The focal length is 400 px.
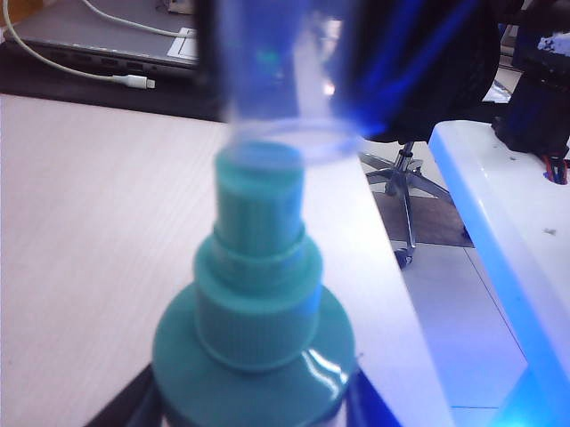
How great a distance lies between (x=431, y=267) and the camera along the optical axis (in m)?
1.31

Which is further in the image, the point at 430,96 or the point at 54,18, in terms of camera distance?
the point at 430,96

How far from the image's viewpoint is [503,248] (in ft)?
0.87

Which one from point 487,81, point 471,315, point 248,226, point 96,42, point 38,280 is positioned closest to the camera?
point 248,226

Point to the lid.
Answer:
(285, 99)

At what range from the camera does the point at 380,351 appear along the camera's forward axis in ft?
0.56

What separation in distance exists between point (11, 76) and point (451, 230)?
1403mm

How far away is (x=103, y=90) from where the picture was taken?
319 mm

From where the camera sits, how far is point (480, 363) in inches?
41.44

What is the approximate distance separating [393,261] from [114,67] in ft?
0.92

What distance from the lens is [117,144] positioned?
0.884ft

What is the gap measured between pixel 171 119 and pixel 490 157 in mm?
272

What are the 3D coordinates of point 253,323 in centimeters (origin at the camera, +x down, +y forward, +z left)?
(2.0, 7.3, 0.7)

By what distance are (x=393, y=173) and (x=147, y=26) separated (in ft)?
3.72

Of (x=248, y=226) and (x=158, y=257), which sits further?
(x=158, y=257)

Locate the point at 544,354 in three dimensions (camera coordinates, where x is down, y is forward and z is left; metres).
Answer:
(0.074, 0.213, -0.132)

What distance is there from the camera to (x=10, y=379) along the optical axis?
0.461ft

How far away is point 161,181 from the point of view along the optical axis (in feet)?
0.80
